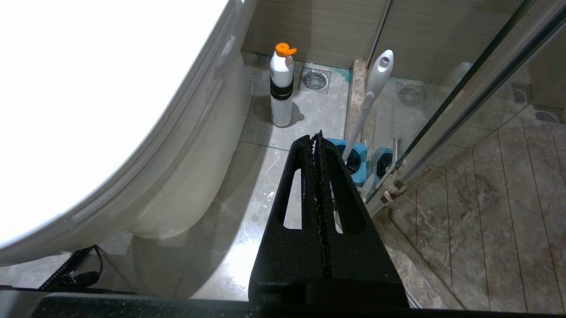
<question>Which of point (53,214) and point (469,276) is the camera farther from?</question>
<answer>point (469,276)</answer>
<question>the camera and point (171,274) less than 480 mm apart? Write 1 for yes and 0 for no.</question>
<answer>0</answer>
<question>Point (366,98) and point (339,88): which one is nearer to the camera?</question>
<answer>point (366,98)</answer>
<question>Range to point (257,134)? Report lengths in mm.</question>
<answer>825</answer>
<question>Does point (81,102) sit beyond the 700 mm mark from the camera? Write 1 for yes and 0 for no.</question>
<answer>0</answer>
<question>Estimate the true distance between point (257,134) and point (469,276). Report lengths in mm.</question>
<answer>621</answer>
